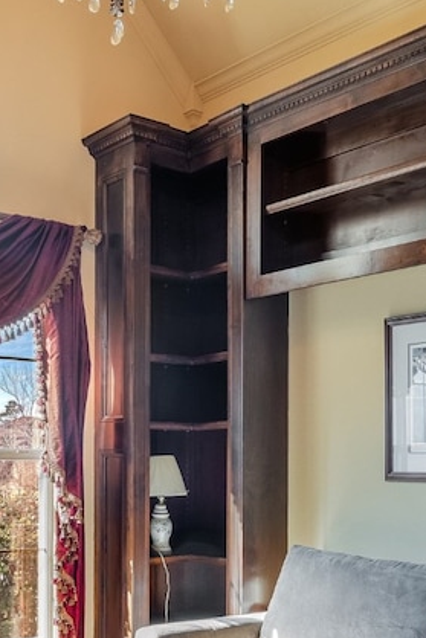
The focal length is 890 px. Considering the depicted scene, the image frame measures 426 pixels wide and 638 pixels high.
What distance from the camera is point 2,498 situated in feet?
14.2

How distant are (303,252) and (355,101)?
777 millimetres

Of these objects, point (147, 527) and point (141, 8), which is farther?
point (141, 8)

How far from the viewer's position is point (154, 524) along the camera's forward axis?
4379mm

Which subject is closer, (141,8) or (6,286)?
(6,286)

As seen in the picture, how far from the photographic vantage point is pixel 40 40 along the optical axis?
472cm

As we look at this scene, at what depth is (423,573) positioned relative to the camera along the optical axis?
3.58 metres

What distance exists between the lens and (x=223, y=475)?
15.9 ft

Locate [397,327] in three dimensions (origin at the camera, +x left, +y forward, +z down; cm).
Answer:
(-82, 413, 5)

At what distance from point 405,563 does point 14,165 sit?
2.67 m

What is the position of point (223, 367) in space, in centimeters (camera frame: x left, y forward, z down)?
(-5, 495, 27)

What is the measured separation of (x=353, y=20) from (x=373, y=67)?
0.62 metres

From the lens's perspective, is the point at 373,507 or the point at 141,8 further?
the point at 141,8

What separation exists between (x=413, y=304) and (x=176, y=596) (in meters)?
1.90

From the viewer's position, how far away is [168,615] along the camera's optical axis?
4455mm

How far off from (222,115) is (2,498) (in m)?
2.18

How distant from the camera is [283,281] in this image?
13.9ft

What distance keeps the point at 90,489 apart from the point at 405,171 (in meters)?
2.17

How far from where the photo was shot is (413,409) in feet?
13.2

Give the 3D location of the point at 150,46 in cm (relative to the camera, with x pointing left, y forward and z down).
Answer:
(36, 517, -149)

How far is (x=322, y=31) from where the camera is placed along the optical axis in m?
4.61
